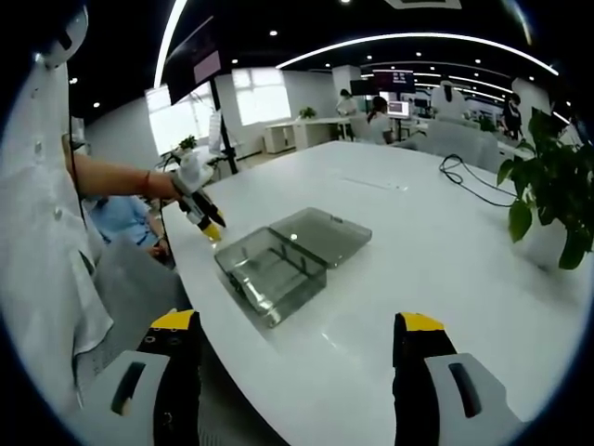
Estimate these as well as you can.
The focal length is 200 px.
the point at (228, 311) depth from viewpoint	26.9cm
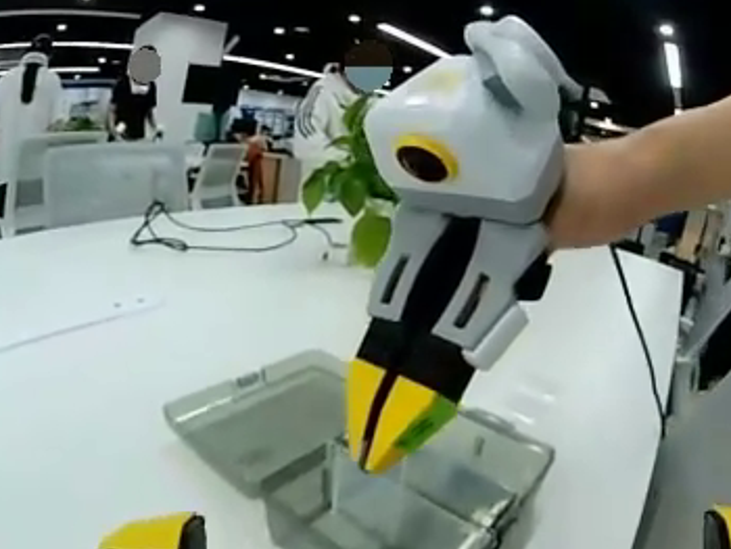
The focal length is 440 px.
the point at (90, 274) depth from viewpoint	61.1cm
